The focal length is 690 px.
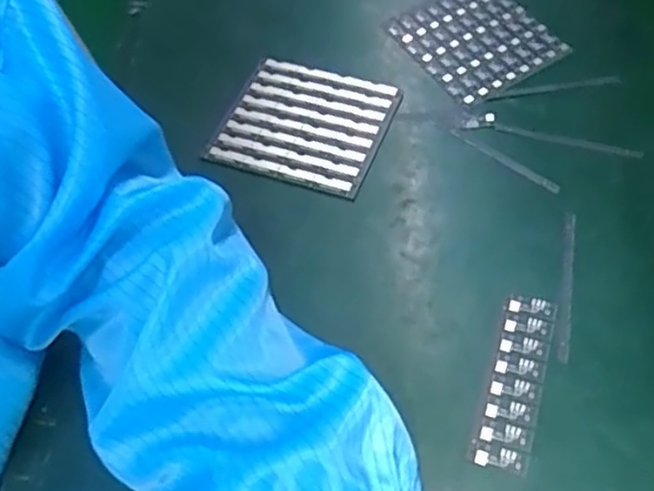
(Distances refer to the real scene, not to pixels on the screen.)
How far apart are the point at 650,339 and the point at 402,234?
153mm

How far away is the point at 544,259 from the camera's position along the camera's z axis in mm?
398

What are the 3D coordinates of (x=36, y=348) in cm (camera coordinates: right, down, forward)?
(-14.3, 5.0, 36.3)

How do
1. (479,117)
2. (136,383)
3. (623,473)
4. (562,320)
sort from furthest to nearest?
(479,117) → (562,320) → (623,473) → (136,383)

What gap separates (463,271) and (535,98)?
13.9 centimetres

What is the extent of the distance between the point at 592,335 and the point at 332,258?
0.156 m

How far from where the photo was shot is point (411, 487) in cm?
30.5

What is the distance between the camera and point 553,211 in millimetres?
413

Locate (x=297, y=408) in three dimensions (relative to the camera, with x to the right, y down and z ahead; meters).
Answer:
(-0.011, 0.068, 0.299)

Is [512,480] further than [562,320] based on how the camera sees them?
No

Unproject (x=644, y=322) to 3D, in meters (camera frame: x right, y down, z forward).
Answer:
(0.177, 0.043, 0.371)

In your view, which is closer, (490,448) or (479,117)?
(490,448)

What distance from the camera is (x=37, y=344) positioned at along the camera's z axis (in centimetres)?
36.2

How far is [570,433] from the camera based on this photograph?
0.344 metres

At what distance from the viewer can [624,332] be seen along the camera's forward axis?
37.0 cm

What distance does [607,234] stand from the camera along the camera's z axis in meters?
0.401

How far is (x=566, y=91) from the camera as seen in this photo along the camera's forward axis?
450 millimetres

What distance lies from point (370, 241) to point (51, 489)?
212 millimetres

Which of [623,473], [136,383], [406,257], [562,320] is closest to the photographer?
[136,383]

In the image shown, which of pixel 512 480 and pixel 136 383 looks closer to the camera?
pixel 136 383

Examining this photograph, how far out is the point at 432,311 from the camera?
0.389 metres

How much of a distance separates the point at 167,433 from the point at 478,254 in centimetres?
20.0

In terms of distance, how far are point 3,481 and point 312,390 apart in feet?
0.603
